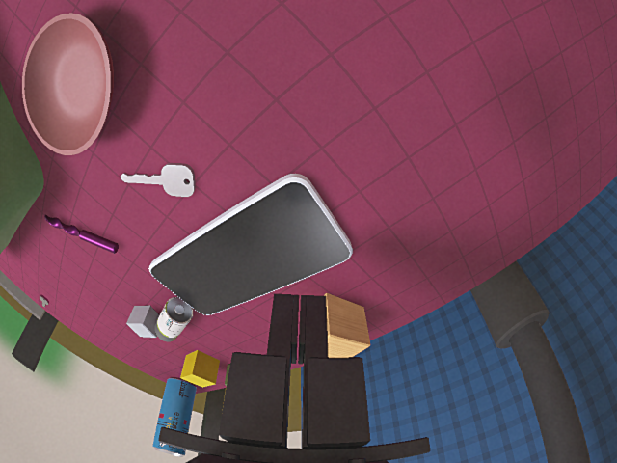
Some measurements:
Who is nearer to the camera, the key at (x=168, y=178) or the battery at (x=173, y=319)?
Closer: the key
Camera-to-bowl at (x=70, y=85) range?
Around 9.1 cm.
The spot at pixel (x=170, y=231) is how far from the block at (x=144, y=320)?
Straight line: 11.0 cm.
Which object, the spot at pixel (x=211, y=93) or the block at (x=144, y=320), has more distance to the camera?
The block at (x=144, y=320) is further.
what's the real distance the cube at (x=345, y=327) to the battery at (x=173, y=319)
About 14.1 cm, straight-line.
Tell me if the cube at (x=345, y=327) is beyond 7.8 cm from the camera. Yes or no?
yes
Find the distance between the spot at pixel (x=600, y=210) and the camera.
It's roughly 32.4 cm from the lens.
